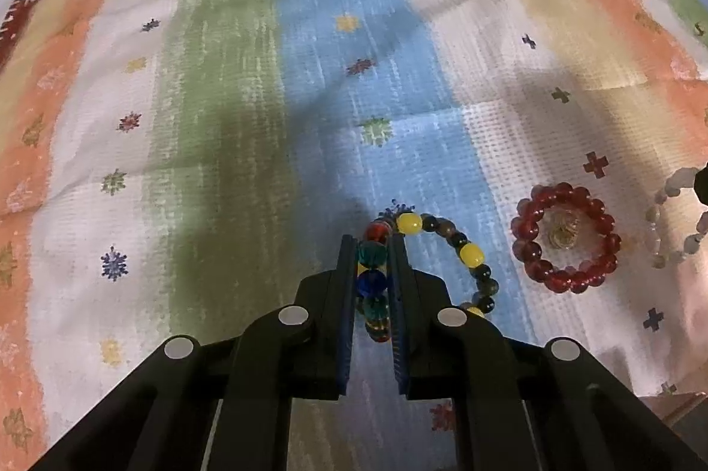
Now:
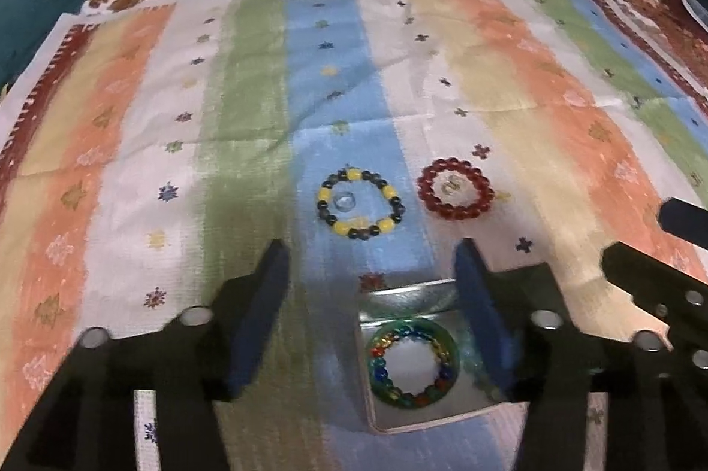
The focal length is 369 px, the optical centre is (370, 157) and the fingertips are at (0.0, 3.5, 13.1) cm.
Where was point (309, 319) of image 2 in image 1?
out of view
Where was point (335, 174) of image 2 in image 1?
[376, 223]
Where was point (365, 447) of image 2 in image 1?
out of view
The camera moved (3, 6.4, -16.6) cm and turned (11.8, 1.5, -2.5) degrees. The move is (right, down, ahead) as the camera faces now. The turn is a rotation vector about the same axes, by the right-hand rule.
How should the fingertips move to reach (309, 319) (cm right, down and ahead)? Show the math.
Same point in image 1: out of view, so can't triangulate
Depth ~ 26.2 cm
Right of the camera ~ -4.8 cm
Down from the camera ~ 12.5 cm
From the fingertips = (right, down, depth) - fingertips = (-4.8, 12.5, 26.2) - (0.0, 3.5, 13.1) = (-4.8, 9.0, 13.1) cm
Between the fingers? no
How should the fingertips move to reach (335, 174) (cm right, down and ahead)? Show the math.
Same point in image 1: (376, 223)
Lens distortion: small
With the camera's turn undone = (376, 223) rotated by (-11.8, -1.5, 2.5) degrees = (362, 306)
Shift in y = 306 - 174 = 132 px
Pixels from centre = 306 - 157 = 149 px
Depth = (focal length * move down - pixels from centre * move ahead) / shift = (369 * 6.4 - 149 * (-16.6)) / 132 = (2361.6 - (-2473.4)) / 132 = 4835 / 132 = 36.6 cm
Right of the camera = (x - centre x) * depth / focal length = (335 - 370) * 36.6 / 369 = -3.5 cm
Down from the camera = (y - centre y) * depth / focal length = (174 - 157) * 36.6 / 369 = 1.7 cm
From the fingertips = (right, down, depth) - fingertips = (-3.5, 1.7, 36.6) - (0.0, 3.5, 13.1) = (-3.5, -1.8, 23.5) cm
Between the fingers? no
